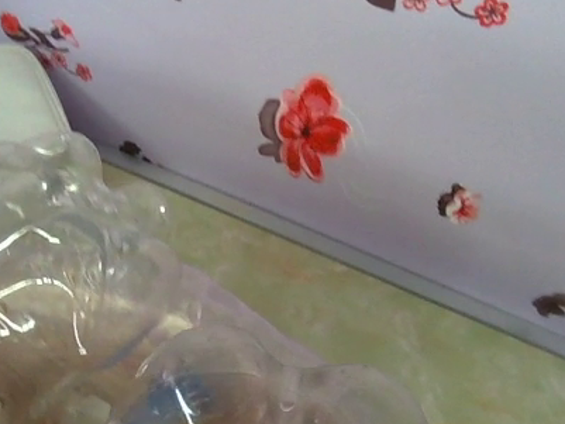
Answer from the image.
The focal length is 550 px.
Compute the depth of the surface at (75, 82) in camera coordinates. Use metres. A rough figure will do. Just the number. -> 0.61
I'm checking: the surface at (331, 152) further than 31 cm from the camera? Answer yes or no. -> yes
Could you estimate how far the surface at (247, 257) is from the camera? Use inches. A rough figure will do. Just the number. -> 22
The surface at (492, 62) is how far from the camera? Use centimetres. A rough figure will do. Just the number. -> 41
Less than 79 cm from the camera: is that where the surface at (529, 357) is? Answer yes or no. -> yes
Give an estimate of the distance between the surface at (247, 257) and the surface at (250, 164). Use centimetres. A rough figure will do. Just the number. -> 10
